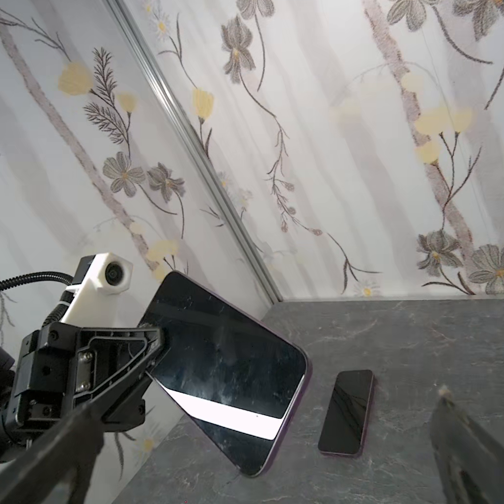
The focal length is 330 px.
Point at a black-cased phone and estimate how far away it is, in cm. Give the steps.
Position in the image: (347, 412)
Edge pixels: (338, 454), (354, 370)
Apparent span = sqrt((354 - 338)**2 + (454 - 370)**2) = 86 px
Actual span ~ 13.8 cm
Distance = focal length * actual span / apparent span = 330 * 13.8 / 86 = 53.0 cm
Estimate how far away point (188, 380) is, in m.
0.226
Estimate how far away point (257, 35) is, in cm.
68.8
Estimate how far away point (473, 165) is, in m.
0.573
